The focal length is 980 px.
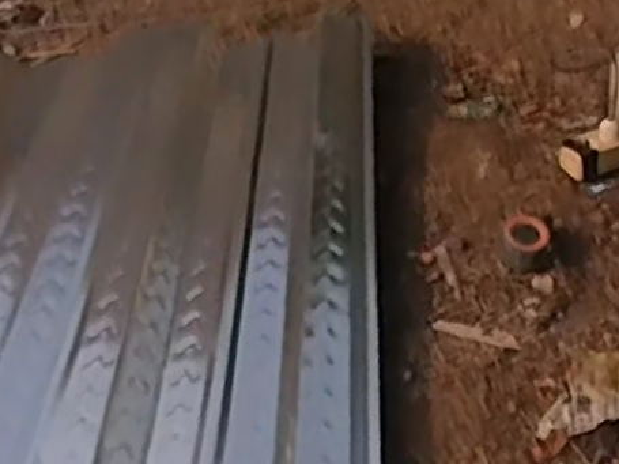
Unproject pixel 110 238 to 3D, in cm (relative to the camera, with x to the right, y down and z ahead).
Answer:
(-24.0, 0.8, 130.4)

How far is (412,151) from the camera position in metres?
1.429

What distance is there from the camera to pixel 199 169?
144.7cm

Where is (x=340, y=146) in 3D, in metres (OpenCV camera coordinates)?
(0.050, -0.121, 1.389)

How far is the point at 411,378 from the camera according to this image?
3.565 feet

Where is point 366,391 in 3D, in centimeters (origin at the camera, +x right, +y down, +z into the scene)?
(6.4, 16.7, 103.4)

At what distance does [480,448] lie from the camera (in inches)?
39.27

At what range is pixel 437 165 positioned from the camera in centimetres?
139.2

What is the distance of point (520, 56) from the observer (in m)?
1.631

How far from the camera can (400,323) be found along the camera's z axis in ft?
3.800

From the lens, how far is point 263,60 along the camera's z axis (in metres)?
1.707

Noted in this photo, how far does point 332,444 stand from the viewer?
98.3cm
